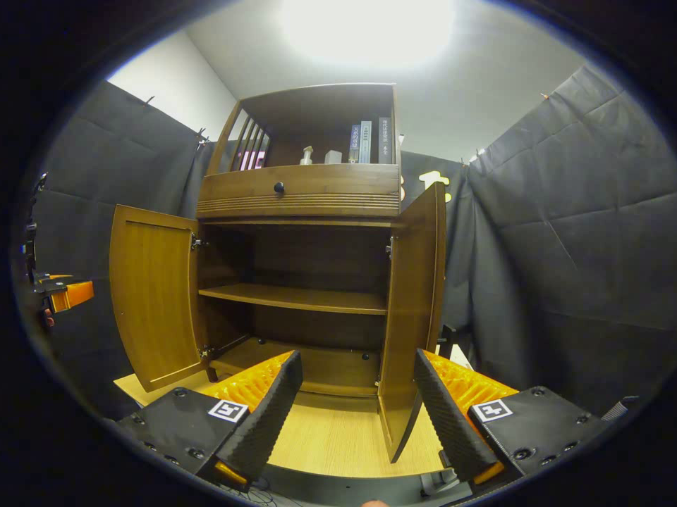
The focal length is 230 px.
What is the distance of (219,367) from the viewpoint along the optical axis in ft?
1.758

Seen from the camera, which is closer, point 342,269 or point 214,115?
point 342,269

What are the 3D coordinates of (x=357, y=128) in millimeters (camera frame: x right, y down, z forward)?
(55, -484, 663)

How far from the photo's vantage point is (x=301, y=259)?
90.0 cm

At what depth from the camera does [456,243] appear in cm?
115.2

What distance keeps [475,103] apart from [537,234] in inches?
43.85

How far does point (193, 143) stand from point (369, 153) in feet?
4.204

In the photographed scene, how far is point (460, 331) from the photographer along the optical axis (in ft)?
3.363

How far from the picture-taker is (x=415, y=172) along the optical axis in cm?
130.1

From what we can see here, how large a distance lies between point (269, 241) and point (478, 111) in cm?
157.9

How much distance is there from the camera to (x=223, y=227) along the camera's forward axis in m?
0.681

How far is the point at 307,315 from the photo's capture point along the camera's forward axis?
88.8 cm

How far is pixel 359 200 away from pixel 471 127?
1359mm

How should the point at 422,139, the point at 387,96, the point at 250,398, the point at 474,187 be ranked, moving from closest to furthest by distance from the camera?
the point at 250,398 < the point at 387,96 < the point at 474,187 < the point at 422,139

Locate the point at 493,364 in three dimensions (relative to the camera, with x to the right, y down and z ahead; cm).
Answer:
(72.1, 60.0, 76.5)

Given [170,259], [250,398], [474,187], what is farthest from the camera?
[474,187]

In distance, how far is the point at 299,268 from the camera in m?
0.900

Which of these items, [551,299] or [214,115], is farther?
[214,115]

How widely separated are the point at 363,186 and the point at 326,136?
1.943 feet

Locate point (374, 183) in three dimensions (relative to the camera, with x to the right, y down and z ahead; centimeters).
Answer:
(7.9, -18.2, 49.1)

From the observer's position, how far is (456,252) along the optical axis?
3.743 ft

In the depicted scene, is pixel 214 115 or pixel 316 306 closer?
pixel 316 306

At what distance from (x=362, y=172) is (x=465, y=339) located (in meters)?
1.092
